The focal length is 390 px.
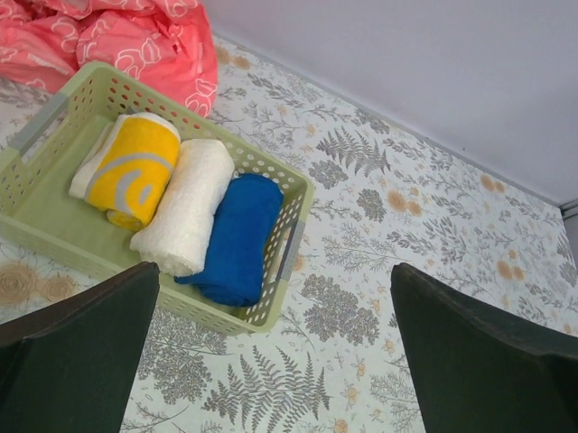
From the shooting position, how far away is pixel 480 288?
686 mm

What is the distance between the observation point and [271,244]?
47.1 centimetres

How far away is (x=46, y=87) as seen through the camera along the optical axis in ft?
1.518

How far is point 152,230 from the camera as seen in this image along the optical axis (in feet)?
1.318

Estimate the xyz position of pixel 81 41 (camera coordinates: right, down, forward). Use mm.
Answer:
(-242, -205, 444)

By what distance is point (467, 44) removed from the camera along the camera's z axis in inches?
25.12

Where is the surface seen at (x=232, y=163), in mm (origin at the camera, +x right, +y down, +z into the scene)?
(-70, -65, 481)

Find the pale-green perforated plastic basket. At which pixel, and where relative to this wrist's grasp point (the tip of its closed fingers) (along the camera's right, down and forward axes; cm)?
(59,244), offset (-19.7, 0.3, 18.6)

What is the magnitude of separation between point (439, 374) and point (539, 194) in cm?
99.6

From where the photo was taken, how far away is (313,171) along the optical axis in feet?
2.029

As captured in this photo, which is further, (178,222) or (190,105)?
(190,105)

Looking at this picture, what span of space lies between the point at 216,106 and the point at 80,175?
0.244 metres

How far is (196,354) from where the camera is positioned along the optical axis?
1.384ft

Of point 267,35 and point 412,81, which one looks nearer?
point 267,35

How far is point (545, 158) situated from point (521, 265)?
25.3cm

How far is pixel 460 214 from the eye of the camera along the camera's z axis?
2.461ft

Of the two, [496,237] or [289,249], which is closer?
[289,249]

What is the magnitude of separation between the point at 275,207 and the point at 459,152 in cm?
53.5
